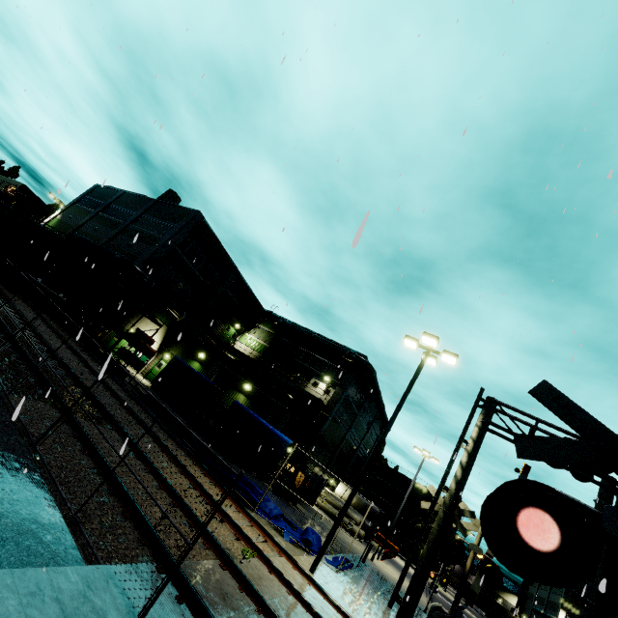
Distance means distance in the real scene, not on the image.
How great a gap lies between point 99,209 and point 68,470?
4063 cm

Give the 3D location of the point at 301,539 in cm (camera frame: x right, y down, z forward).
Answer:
(-33, 1059, 1420)

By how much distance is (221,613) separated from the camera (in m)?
5.28

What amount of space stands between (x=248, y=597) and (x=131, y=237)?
3278cm

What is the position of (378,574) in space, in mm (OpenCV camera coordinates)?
(4465, 17143, 19984)

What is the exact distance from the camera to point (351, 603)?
424 inches

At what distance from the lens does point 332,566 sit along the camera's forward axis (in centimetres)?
1358

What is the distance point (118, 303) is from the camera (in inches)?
1069

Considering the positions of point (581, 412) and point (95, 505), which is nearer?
point (581, 412)

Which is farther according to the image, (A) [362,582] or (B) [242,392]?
(B) [242,392]

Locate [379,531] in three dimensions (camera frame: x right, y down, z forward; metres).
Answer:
(13.47, 42.25, 58.66)

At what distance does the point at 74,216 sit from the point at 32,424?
42.1 meters

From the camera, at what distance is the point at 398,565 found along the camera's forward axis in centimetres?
3466

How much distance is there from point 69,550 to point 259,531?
7.78 metres

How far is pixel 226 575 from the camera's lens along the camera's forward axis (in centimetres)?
656

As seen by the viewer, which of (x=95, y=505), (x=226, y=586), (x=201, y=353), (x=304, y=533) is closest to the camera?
(x=95, y=505)

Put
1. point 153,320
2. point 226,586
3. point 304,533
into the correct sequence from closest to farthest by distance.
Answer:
point 226,586 → point 304,533 → point 153,320

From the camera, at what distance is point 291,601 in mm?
7578

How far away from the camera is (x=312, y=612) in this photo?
25.1ft

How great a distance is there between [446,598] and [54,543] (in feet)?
192

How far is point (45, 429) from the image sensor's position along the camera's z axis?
22.7 ft

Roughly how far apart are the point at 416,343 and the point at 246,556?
1033 cm

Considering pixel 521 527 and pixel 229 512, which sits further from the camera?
pixel 229 512
